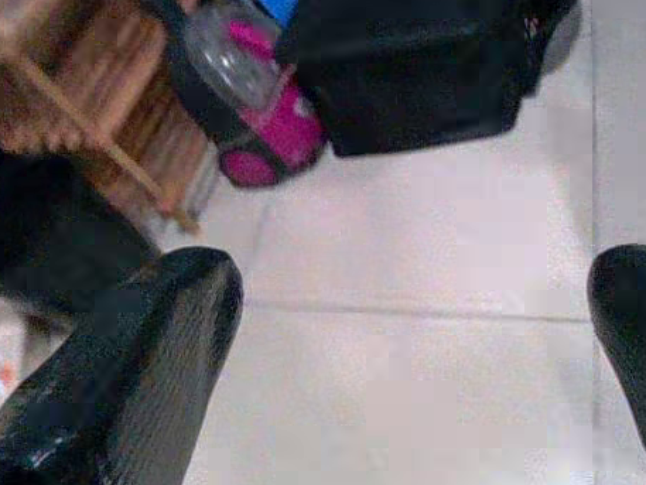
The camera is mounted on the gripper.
please estimate depth for the surface at (101, 279)
0.971 meters
Estimate how far from the lens the surface at (604, 270) is.
0.093 meters
When you look at this picture and think about how far things are from the camera, which would you say is nearer, the surface at (522, 402) or the surface at (588, 200)?
the surface at (522, 402)
What's the depth of the surface at (441, 77) in this frame?
0.846 meters
